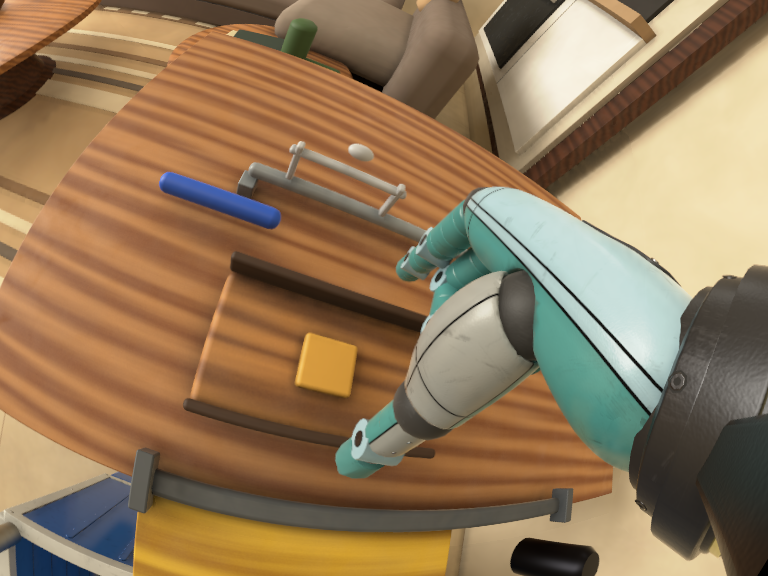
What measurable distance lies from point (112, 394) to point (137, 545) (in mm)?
141

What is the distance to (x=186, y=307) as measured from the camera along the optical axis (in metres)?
0.291

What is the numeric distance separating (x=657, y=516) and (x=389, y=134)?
0.591m

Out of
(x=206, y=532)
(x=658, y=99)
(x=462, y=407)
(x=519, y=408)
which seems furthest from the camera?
(x=658, y=99)

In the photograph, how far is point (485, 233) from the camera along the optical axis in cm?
11.1

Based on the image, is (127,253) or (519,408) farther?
(519,408)

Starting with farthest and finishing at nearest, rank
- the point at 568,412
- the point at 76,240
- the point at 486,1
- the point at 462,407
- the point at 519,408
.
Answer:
the point at 486,1 → the point at 519,408 → the point at 76,240 → the point at 462,407 → the point at 568,412

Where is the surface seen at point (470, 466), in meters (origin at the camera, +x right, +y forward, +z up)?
(0.108, 0.364, -0.222)

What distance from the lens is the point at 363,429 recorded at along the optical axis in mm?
142

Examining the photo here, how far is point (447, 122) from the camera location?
221.4cm

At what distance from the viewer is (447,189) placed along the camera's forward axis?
546 millimetres

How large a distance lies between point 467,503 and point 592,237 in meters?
0.389

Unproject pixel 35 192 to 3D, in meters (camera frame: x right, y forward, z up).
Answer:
(-1.401, 0.765, 0.384)

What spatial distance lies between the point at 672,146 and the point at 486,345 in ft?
4.239

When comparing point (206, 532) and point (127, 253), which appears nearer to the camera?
point (206, 532)

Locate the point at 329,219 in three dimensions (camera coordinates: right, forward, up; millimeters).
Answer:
(-69, 411, 87)

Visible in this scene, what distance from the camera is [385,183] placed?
0.357 metres

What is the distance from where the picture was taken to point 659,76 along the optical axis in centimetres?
68.4

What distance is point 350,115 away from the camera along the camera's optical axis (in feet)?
1.684

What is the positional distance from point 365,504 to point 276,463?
0.336 feet

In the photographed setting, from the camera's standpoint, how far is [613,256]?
0.066 m

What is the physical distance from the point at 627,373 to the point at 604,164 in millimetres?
1418
